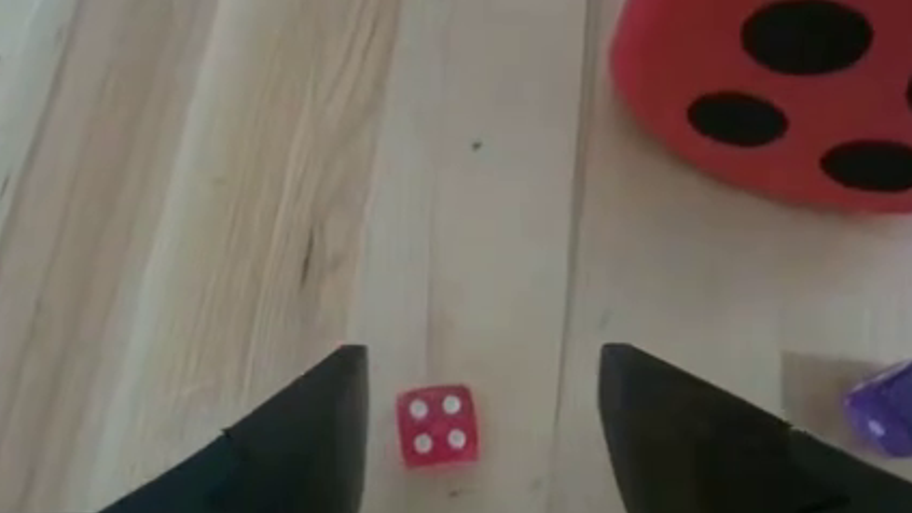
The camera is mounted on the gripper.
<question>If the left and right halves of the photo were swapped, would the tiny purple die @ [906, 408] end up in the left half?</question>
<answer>Yes.</answer>
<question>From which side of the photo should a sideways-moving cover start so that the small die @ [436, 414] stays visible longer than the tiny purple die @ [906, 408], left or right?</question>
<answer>Right.</answer>
